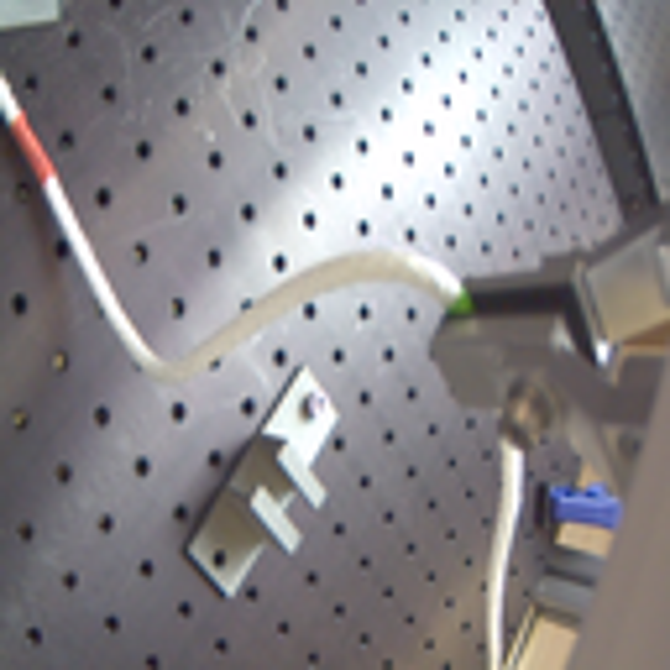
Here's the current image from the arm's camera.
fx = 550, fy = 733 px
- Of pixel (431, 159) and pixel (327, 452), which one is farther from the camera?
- pixel (431, 159)
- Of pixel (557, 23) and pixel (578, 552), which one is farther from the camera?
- pixel (557, 23)
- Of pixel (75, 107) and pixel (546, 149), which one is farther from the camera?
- pixel (546, 149)
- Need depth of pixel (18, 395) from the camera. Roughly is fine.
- about 19 cm
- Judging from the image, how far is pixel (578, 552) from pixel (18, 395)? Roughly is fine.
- about 40 cm
